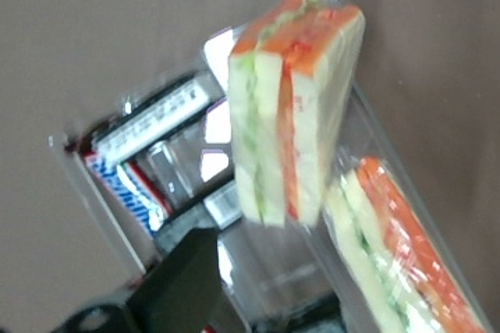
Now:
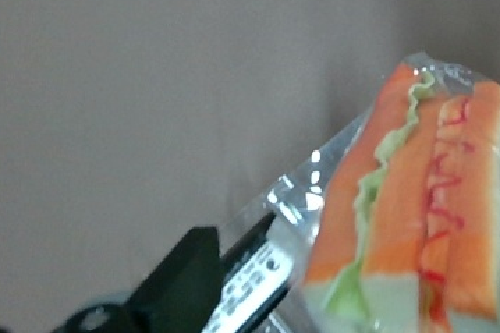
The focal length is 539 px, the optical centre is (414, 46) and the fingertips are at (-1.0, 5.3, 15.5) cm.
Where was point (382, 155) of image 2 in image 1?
[278, 21]
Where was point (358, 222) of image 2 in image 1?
[260, 46]
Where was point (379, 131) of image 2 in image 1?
[280, 10]
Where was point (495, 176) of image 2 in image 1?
[337, 43]
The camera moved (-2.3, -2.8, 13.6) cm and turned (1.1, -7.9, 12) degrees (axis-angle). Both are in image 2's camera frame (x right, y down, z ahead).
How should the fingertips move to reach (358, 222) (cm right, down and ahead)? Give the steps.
Match in image 1: (260, 46)
Lens distortion: small
With the camera's turn undone = (260, 46) rotated by (-1.1, 7.9, -12) degrees = (342, 80)
Disparity in y = 80 − 222 = -142 px
Pixels from centre = 80 − 46 = 34 px
Depth = (focal length × move down − pixels from centre × move ahead) ÷ disparity = (539 × (-2.8) − 34 × 13.6) ÷ (-142) = (-1509.2 − 462.4) ÷ (-142) = -1971.6 ÷ (-142) = 13.9 cm
Right of the camera = (x − centre x) × depth ÷ focal length = (358 − 414) × 13.9 ÷ 539 = -1.4 cm
Down from the camera = (y − centre y) × depth ÷ focal length = (222 − 46) × 13.9 ÷ 539 = 4.5 cm
From the fingertips = (right, down, depth) − fingertips = (-1.4, 4.5, 13.9) − (-1.0, 5.3, 15.5) = (-0.4, -0.8, -1.6) cm
Between the fingers? yes
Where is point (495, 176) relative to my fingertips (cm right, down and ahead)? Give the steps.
Match in image 1: (337, 43)
Lens distortion: small
With the camera's turn undone = (337, 43) rotated by (-1.1, 7.9, -12) degrees = (413, 61)
Disparity in y = 61 − 176 = -115 px
Pixels from centre = 61 − 46 = 15 px
Depth = (focal length × move down − pixels from centre × move ahead) ÷ disparity = (539 × (-2.8) − 15 × 13.6) ÷ (-115) = (-1509.2 − 204) ÷ (-115) = -1713.2 ÷ (-115) = 14.9 cm
Right of the camera = (x − centre x) × depth ÷ focal length = (495 − 414) × 14.9 ÷ 539 = 2.2 cm
Down from the camera = (y − centre y) × depth ÷ focal length = (176 − 46) × 14.9 ÷ 539 = 3.6 cm
From the fingertips = (right, down, depth) − fingertips = (2.2, 3.6, 14.9) − (-1.0, 5.3, 15.5) = (3.2, -1.7, -0.6) cm
Between the fingers? maybe
